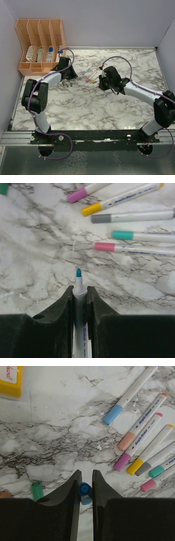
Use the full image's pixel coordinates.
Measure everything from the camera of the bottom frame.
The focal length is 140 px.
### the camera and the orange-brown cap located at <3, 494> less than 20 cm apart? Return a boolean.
true

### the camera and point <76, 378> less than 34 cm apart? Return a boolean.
true

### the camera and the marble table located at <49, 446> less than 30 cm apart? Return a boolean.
true

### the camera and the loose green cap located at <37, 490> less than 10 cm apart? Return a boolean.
false

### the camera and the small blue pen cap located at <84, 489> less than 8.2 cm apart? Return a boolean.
false

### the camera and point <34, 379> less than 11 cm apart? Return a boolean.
false

